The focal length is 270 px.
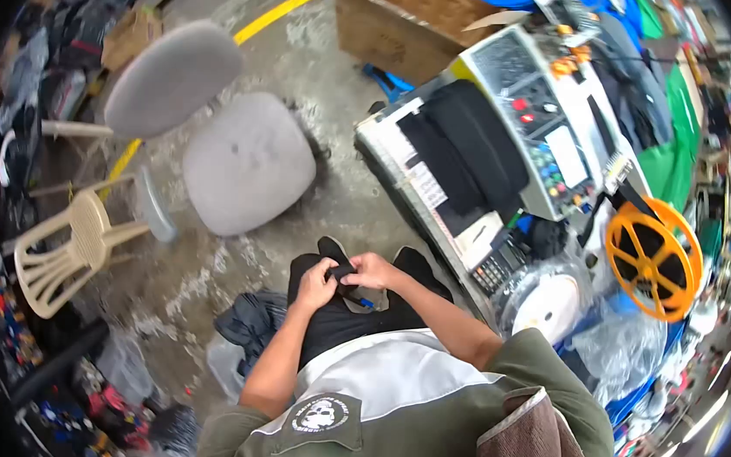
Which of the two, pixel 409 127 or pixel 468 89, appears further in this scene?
pixel 409 127

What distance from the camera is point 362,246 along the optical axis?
52.28 inches

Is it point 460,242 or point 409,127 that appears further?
point 460,242

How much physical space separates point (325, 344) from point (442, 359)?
1.054ft

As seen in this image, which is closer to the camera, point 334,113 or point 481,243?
point 481,243

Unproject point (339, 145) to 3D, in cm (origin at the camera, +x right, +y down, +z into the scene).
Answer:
(-12.5, -39.1, 122.1)

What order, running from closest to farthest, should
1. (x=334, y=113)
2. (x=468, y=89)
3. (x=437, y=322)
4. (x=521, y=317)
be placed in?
(x=468, y=89), (x=437, y=322), (x=521, y=317), (x=334, y=113)

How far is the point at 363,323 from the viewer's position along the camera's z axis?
0.632 meters

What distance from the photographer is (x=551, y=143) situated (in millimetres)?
1078

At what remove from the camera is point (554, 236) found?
21.46 inches

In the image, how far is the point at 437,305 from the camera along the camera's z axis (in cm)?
51.0

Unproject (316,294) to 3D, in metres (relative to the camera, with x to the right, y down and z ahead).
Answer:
(-0.112, 0.150, 0.592)

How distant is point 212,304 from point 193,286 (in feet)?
0.533

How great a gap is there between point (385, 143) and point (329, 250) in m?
0.828

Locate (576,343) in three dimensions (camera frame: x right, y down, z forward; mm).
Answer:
(614, 339, 542)

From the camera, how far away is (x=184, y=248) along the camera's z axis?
4.106ft

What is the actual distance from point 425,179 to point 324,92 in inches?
34.27

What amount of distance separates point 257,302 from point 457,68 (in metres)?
1.040

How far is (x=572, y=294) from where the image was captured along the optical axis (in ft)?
1.819

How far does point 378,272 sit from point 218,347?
82.3 cm

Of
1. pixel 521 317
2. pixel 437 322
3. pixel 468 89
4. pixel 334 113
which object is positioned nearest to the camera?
pixel 468 89

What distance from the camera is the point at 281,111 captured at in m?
0.752

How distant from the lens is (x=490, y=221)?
59.4cm
